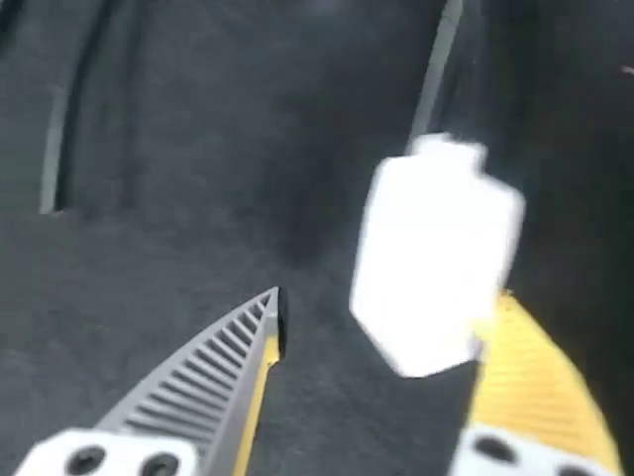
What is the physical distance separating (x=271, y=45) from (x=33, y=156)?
3.10 inches

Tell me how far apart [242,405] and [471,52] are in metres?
0.104

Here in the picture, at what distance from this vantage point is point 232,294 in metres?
0.141

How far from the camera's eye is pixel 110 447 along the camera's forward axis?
7.1cm

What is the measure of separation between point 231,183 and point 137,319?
5.5 cm

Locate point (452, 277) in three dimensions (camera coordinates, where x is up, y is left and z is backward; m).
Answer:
(-0.010, -0.033, -0.101)

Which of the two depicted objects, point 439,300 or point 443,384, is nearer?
point 439,300

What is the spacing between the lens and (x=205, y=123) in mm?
129

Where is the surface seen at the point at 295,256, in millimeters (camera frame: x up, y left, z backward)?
(-7, 3, -137)

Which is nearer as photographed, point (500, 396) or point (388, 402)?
point (500, 396)

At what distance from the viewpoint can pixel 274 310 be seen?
0.363 feet

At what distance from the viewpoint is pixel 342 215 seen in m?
0.133

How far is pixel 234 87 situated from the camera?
126mm

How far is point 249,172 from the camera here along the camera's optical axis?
0.432 feet

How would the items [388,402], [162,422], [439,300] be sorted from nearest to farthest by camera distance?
1. [162,422]
2. [439,300]
3. [388,402]

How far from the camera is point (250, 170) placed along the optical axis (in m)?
0.132

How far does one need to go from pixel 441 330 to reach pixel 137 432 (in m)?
0.066
